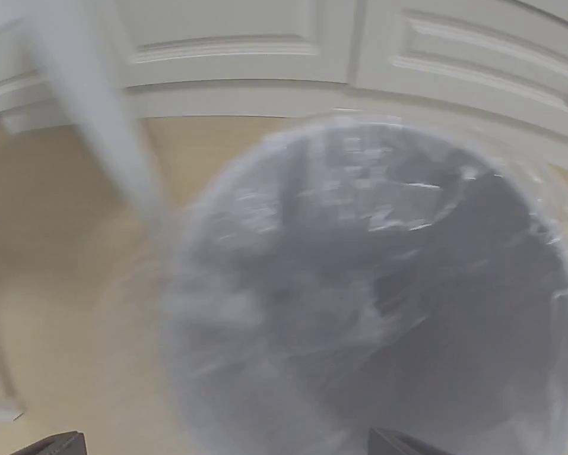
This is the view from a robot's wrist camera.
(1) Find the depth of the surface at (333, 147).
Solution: roughly 19.3 centimeters
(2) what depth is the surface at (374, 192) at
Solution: roughly 20.3 centimeters
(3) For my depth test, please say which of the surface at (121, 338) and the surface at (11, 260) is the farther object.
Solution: the surface at (11, 260)
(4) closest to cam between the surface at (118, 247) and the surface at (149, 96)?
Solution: the surface at (118, 247)
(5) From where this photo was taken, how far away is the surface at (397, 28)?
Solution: roughly 38.6 centimeters
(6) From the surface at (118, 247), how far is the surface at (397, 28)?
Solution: roughly 50.3 centimeters
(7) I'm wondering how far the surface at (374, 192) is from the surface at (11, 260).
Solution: roughly 57.9 centimeters
